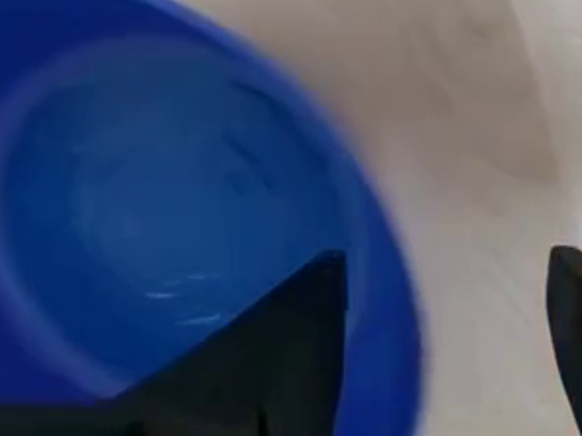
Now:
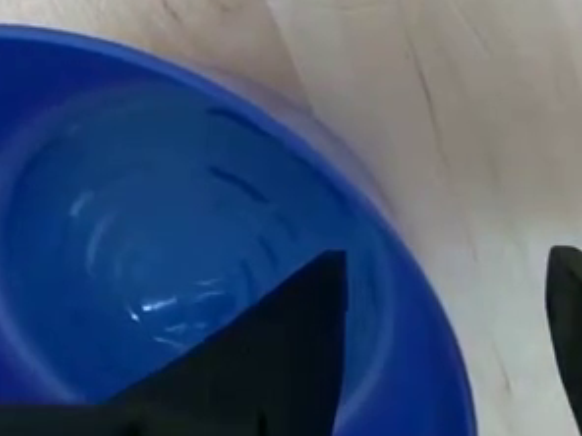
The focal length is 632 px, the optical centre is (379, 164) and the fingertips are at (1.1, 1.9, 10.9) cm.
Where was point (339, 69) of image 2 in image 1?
[581, 96]
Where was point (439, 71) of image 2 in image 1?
out of view
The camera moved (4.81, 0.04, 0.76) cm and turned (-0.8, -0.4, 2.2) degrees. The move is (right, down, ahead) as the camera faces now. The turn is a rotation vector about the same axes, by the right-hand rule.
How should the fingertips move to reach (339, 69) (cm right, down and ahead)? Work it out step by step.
Match in image 1: (581, 96)
Lens distortion: small
Without the rotation = (581, 96) rotated by (0.8, 0.4, -2.2) degrees = (583, 79)
Parallax in x = 583 - 339 = 244 px
Pixels from centre = 583 - 379 = 204 px
Depth = (focal length * move right - pixels from centre * move ahead) / parallax = (632 * 4.81 - 204 * 0.76) / 244 = (3039.92 - 155.04) / 244 = 2884.88 / 244 = 11.8 cm
Right of the camera = (x - centre x) * depth / focal length = (339 - 379) * 11.8 / 632 = -0.7 cm
Down from the camera = (y - centre y) * depth / focal length = (69 - 164) * 11.8 / 632 = -1.8 cm
From the fingertips = (right, down, depth) - fingertips = (-0.7, -1.8, 11.8) - (1.1, 1.9, 10.9) = (-1.8, -3.7, 0.9) cm
Is that point where the fingertips would close? no
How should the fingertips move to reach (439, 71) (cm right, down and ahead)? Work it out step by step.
Match in image 1: out of view, so can't triangulate
Estimated depth: about 11.5 cm
Right of the camera = (x - centre x) * depth / focal length = (439 - 379) * 11.5 / 632 = 1.1 cm
Down from the camera = (y - centre y) * depth / focal length = (71 - 164) * 11.5 / 632 = -1.7 cm
From the fingertips = (right, down, depth) - fingertips = (1.1, -1.7, 11.5) - (1.1, 1.9, 10.9) = (0.0, -3.6, 0.6) cm
Is that point where the fingertips would close? no
